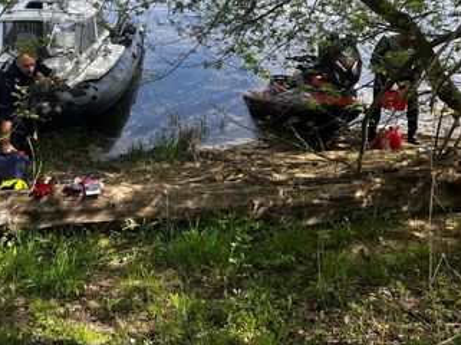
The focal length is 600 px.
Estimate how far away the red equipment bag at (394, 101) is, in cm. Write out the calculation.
Edges: (380, 102), (407, 102)
Actual size ~ 21.3 cm
Apparent size = 407 - 380 = 27 px
Depth = focal length * actual size / apparent size = 600 * 21.3 / 27 = 473.3 cm
